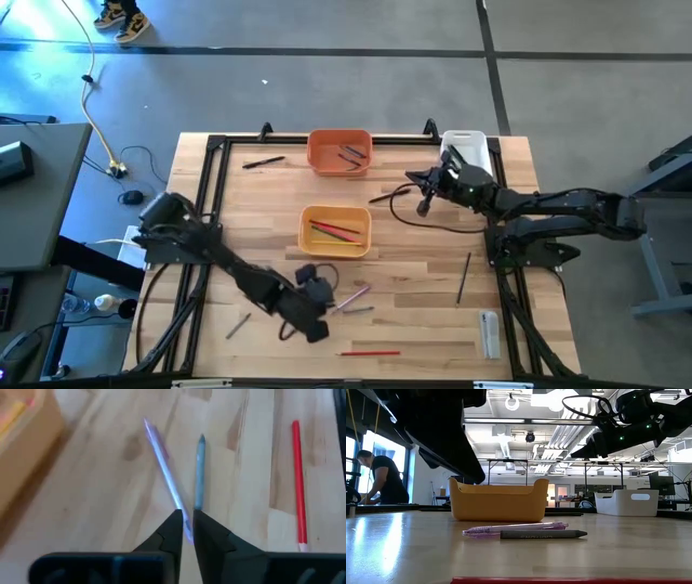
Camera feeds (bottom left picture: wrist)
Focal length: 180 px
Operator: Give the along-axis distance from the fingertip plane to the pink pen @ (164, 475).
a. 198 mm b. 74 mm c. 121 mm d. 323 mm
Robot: b. 74 mm
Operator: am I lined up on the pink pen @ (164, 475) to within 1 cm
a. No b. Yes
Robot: a. No
